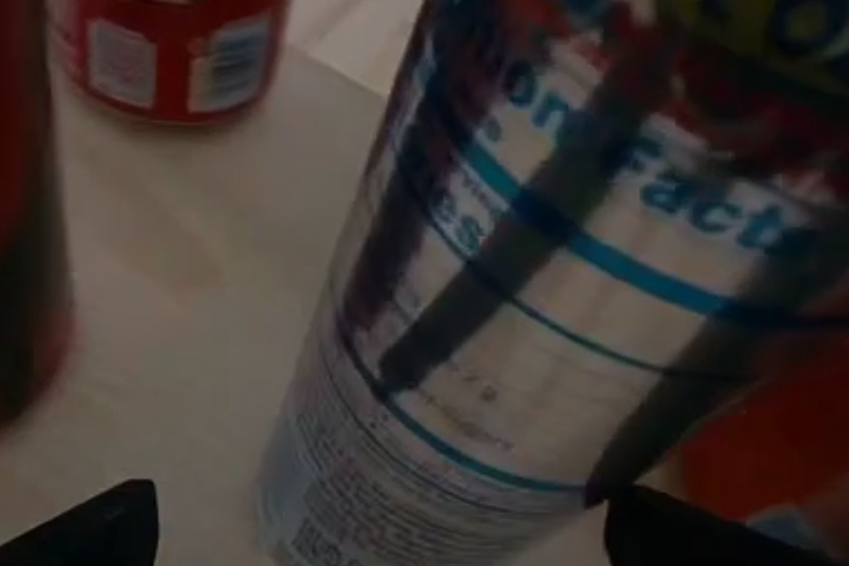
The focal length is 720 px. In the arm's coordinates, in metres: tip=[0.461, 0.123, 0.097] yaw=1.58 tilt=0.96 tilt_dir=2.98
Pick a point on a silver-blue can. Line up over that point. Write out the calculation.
Silver-blue can: at (542, 277)
Spot straight below the gripper: (391, 520)
Error right in the image ≈ -0.002 m
Error up in the image ≈ 0.002 m
Image right, in the arm's axes = (cos(yaw), sin(yaw)) = (cos(1.58), sin(1.58)) = (-0.009, 1.000)
Image up, in the arm's axes = (-sin(yaw), cos(yaw)) = (-1.000, -0.009)
Move = error right × image right + error up × image up = -0.002 × (-0.009, 1.000) + 0.002 × (-1.000, -0.009) = (-0.002, -0.002) m
New position = tip + move = (0.461, 0.123) + (-0.002, -0.002) = (0.459, 0.121) m
Distance to move = √((-0.002)² + (-0.002)²) = 0.003 m
Already lined up (within 0.02 m)? 0.003 < 0.02, so yes
